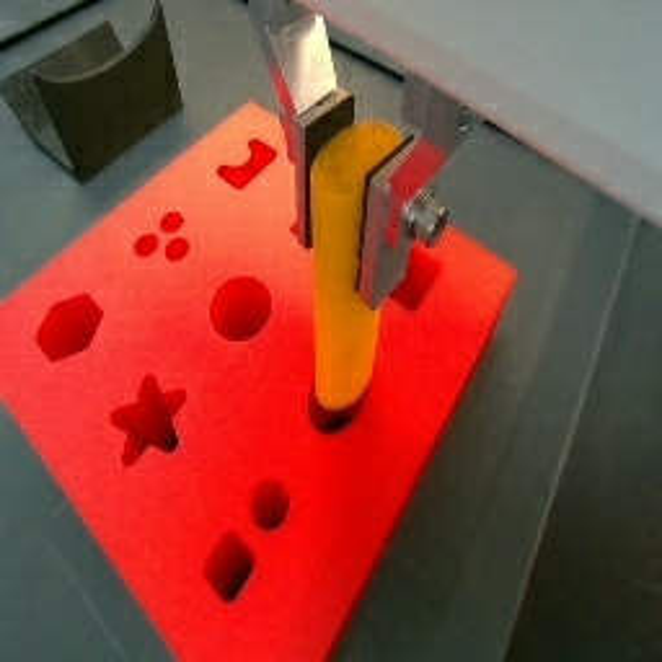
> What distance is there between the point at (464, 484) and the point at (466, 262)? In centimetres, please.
It's about 10.0 centimetres.
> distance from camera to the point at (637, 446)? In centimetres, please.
Roughly 19.8 centimetres from the viewpoint.
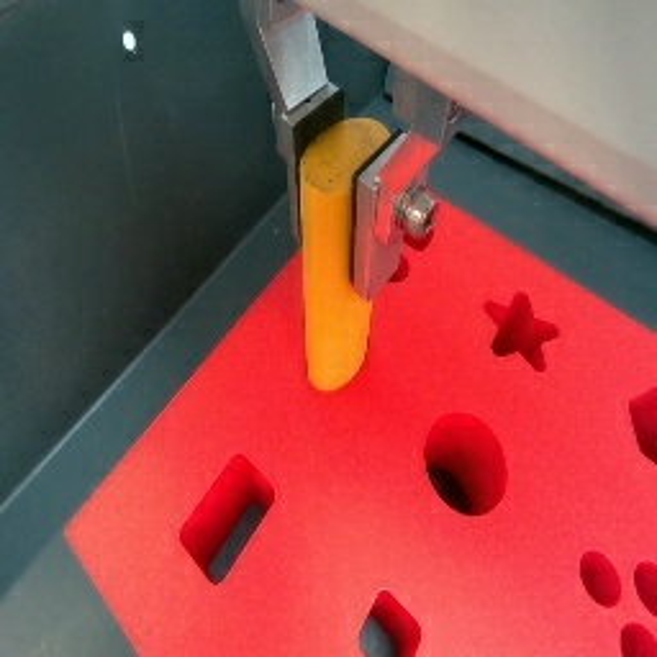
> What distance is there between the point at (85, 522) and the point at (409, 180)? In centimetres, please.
It's about 15.7 centimetres.
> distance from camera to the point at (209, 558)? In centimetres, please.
Roughly 19.3 centimetres from the viewpoint.
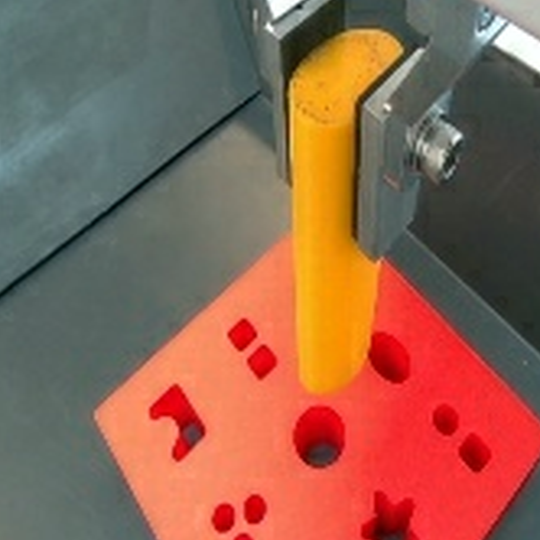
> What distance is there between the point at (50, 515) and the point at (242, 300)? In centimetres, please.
It's about 19.0 centimetres.
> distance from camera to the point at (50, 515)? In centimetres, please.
Roughly 39.4 centimetres from the viewpoint.
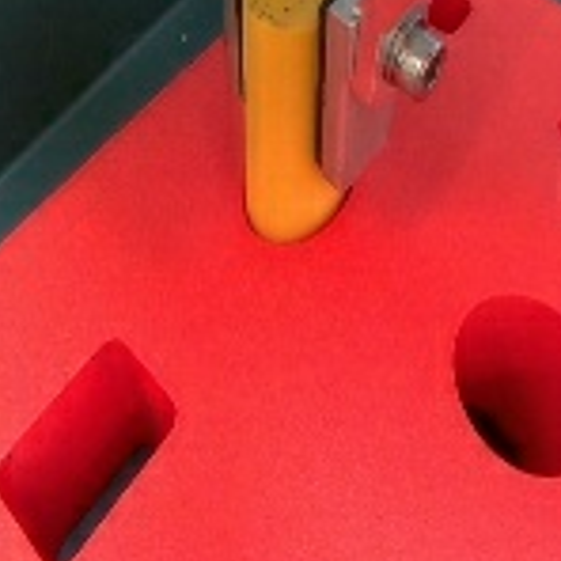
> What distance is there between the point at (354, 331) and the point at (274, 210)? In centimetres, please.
It's about 2.9 centimetres.
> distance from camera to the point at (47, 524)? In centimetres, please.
Roughly 14.6 centimetres from the viewpoint.
